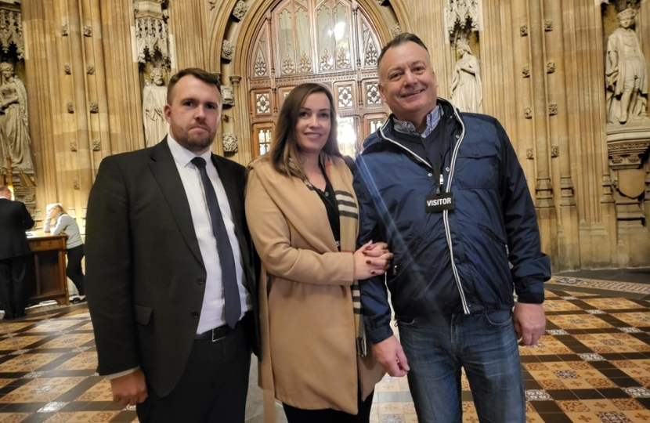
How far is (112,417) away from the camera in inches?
103

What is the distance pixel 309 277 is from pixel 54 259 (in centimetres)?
605

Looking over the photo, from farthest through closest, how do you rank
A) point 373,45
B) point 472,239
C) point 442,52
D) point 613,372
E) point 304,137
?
point 373,45, point 442,52, point 613,372, point 304,137, point 472,239

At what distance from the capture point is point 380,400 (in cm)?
270

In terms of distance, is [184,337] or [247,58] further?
[247,58]

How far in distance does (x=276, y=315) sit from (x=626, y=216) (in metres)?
6.56

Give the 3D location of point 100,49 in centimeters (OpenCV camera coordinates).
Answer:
(-386, -278, 704)

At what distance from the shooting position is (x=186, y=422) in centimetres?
139

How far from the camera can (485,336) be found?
4.11ft

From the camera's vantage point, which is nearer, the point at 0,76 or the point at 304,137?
the point at 304,137

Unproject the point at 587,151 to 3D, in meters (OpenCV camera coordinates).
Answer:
(3.93, -0.90, 6.12)

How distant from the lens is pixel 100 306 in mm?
1271

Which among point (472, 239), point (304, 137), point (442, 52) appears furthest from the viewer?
point (442, 52)

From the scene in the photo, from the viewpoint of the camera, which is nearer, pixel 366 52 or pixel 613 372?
pixel 613 372

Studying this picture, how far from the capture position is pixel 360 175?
4.66 feet

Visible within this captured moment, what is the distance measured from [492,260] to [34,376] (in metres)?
3.84

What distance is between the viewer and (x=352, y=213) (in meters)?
1.40

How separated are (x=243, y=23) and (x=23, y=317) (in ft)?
21.2

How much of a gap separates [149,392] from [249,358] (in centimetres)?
36

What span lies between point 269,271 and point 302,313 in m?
0.18

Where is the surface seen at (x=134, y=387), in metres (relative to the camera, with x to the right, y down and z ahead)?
(-0.61, 0.57, 1.32)

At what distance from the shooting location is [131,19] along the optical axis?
723 cm

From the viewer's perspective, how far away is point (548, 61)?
6152 mm
